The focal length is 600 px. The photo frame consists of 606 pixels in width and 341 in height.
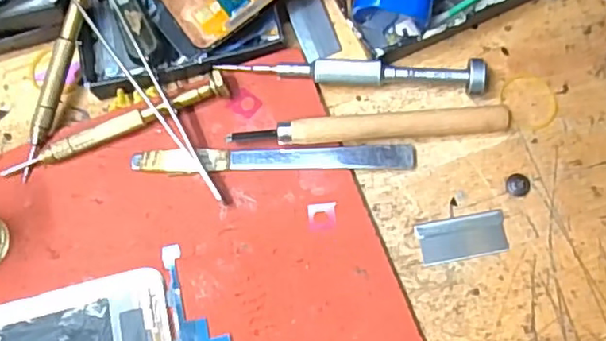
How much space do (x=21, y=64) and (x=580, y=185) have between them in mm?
279

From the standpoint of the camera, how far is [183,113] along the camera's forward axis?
28.9 cm

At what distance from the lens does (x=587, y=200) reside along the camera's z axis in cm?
26.0

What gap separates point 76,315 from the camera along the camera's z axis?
0.864ft

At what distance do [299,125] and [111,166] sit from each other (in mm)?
90

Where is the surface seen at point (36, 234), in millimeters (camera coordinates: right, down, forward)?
(-120, 29, 280)

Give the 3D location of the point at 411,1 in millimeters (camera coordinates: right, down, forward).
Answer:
(48, -75, 264)

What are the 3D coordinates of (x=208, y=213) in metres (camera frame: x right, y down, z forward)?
(-0.042, 0.019, 0.273)

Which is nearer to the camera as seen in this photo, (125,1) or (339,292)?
(339,292)

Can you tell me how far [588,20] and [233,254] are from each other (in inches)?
8.12

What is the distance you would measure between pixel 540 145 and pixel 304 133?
11.0 centimetres

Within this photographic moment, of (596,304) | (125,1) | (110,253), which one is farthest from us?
(125,1)

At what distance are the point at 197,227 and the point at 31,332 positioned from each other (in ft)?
0.264

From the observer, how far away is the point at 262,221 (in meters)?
0.270

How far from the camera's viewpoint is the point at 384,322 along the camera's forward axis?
0.817 feet

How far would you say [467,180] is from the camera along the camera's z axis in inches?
10.59

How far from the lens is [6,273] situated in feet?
0.903

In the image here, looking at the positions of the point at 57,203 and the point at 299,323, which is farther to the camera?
the point at 57,203

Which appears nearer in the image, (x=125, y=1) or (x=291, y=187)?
(x=291, y=187)

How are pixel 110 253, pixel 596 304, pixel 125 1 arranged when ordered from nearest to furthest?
pixel 596 304
pixel 110 253
pixel 125 1

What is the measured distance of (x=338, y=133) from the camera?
27.0cm

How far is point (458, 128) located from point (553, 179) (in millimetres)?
49

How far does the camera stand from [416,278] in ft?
0.847
